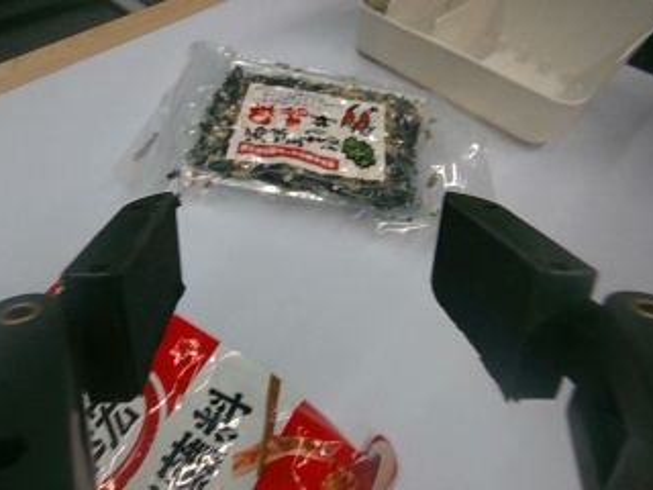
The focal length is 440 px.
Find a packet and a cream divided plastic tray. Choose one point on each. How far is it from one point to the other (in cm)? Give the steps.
Packet: at (268, 127), depth ≈ 35.2 cm
Cream divided plastic tray: at (517, 56), depth ≈ 46.5 cm
Offset in the image plane ≈ 28.1 cm
Depth offset = 46.5 - 35.2 = 11.3 cm
Straight-line distance = √(offset in the image plane² + depth offset²) = √(28.1² + 11.3²) = 30.3 cm
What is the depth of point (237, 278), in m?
0.287
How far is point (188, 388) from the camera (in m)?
0.242
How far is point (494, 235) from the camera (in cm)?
8.6
